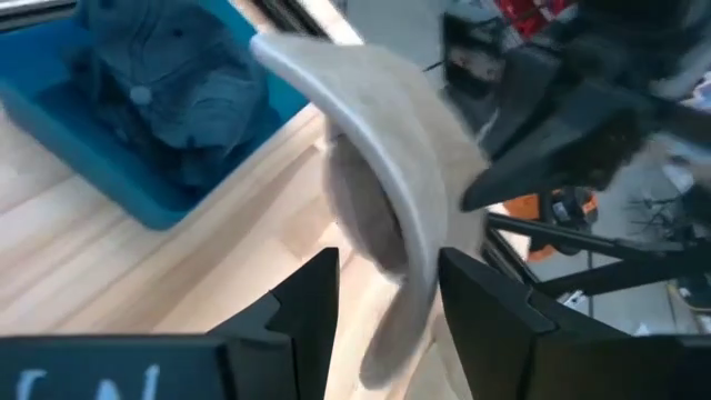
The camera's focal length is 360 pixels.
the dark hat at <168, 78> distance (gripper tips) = 32.1 cm
